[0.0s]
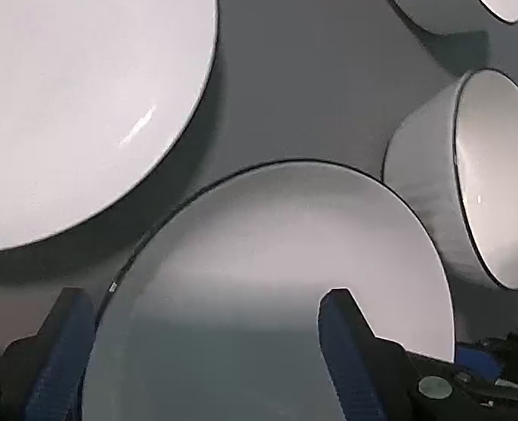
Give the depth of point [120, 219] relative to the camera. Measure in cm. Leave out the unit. 18.1
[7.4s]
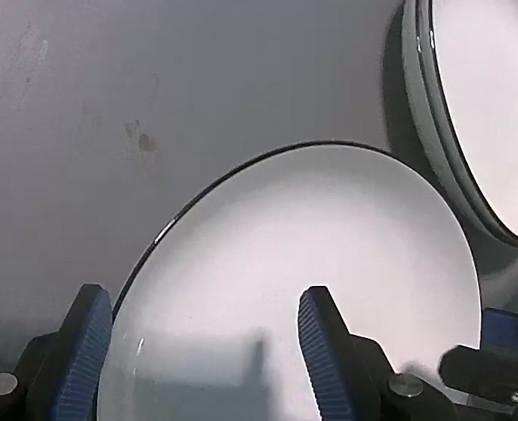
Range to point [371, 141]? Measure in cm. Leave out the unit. 21.8
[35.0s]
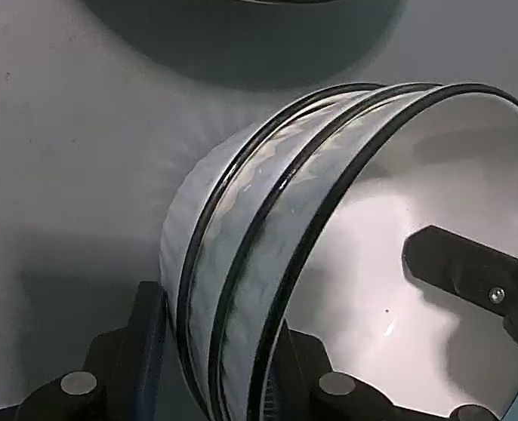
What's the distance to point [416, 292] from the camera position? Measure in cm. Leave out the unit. 17.6
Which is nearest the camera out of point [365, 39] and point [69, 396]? point [69, 396]
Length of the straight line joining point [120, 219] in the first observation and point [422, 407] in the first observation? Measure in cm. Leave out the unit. 13.9
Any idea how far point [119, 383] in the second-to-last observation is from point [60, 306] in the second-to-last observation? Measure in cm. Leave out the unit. 3.4
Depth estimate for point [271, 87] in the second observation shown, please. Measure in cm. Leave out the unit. 19.2
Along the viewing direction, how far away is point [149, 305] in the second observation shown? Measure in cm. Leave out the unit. 15.3
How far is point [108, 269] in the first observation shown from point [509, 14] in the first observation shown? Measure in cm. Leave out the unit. 30.1
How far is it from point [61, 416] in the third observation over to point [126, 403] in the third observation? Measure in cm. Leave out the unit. 1.4
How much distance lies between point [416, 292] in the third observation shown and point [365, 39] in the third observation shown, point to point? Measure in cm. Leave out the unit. 10.0
